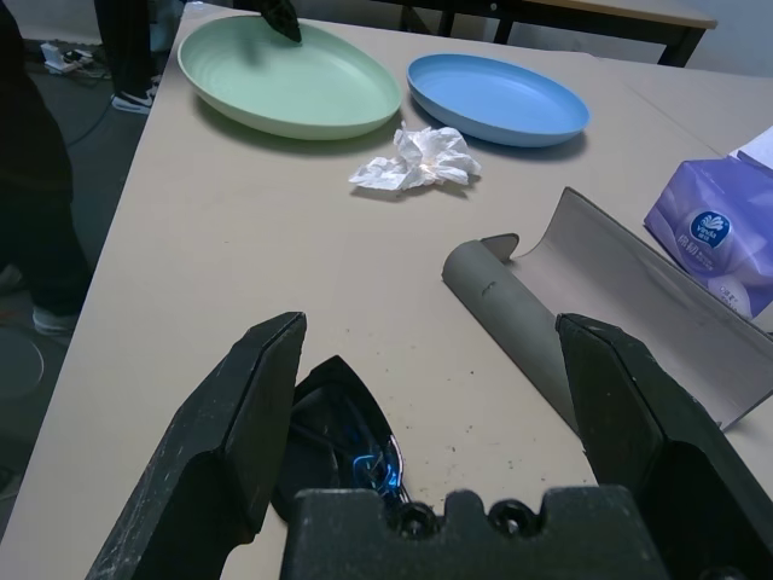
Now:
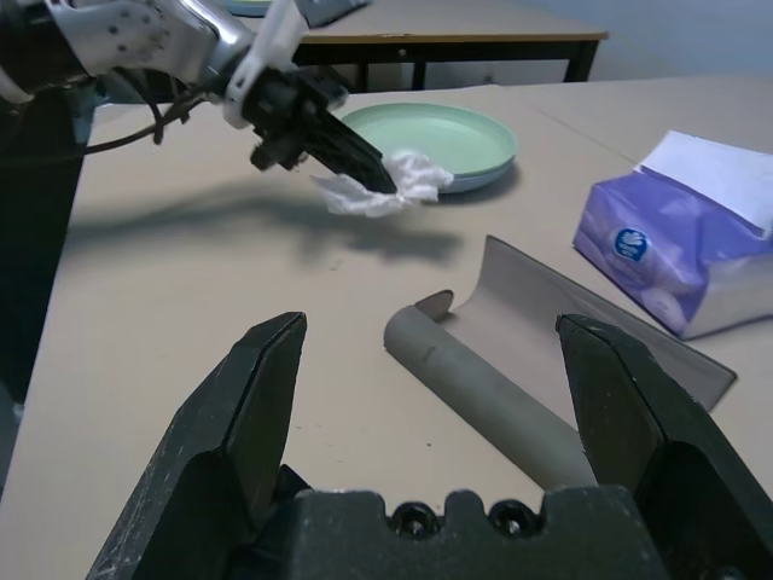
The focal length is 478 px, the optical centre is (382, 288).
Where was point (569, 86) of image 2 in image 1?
[664, 69]
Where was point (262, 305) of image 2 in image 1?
[328, 215]
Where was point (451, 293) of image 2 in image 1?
[517, 237]
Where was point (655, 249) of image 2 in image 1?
[735, 236]
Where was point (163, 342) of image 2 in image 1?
[230, 230]
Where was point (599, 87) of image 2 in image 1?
[696, 76]
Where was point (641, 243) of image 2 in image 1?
[722, 228]
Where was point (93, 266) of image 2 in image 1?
[171, 149]
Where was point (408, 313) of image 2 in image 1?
[473, 247]
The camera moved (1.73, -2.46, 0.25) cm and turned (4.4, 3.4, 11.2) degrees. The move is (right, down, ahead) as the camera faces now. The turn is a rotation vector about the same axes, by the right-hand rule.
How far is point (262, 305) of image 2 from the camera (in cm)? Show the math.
In image 1: (328, 215)
Lens distortion: small
With the camera's turn undone = (328, 215) rotated by (-4.4, -3.4, -11.2) degrees = (290, 266)
Shift in y = 266 - 305 = -39 px
Pixels from centre = 266 - 288 = -22 px
Depth = (focal length * move down - pixels from centre * move ahead) / shift = (478 * (-2.46) - (-22) * 0.25) / (-39) = (-1175.88 - (-5.5)) / (-39) = -1170.38 / (-39) = 30.0 cm
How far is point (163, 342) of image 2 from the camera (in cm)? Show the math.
In image 1: (230, 230)
Lens distortion: small
With the camera's turn undone = (230, 230) rotated by (-4.4, -3.4, -11.2) degrees = (194, 300)
Shift in y = 300 - 342 = -42 px
Pixels from centre = 300 - 288 = 12 px
Depth = (focal length * move down - pixels from centre * move ahead) / shift = (478 * (-2.46) - 12 * 0.25) / (-42) = (-1175.88 - 3) / (-42) = -1178.88 / (-42) = 28.1 cm
